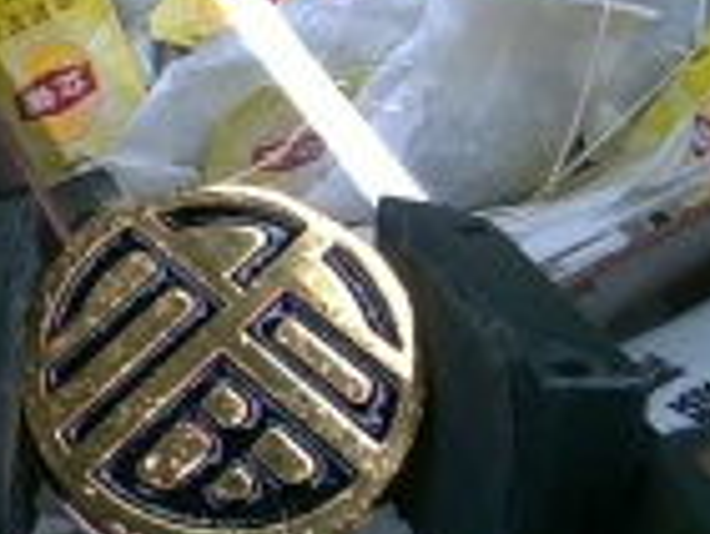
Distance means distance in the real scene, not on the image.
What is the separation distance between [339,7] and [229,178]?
0.026m

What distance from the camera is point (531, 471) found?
7.7cm

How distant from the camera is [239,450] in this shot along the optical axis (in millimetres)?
84

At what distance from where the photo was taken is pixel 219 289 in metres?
0.090

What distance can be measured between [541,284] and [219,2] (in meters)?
0.086

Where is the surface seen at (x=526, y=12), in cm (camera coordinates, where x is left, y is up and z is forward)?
(-2.1, 3.3, 14.9)

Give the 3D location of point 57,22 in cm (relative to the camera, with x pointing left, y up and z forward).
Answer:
(4.4, 3.6, 15.7)

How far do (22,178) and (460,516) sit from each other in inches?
3.10

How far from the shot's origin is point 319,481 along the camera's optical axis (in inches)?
3.31

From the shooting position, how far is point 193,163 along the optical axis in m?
0.141

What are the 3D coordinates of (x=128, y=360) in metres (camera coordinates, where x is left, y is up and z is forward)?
(0.018, -0.007, 0.086)

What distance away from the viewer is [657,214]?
14.0cm

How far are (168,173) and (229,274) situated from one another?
0.171ft

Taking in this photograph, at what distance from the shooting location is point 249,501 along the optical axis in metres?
0.083

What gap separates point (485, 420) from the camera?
8.1 cm

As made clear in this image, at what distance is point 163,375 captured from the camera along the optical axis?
86mm
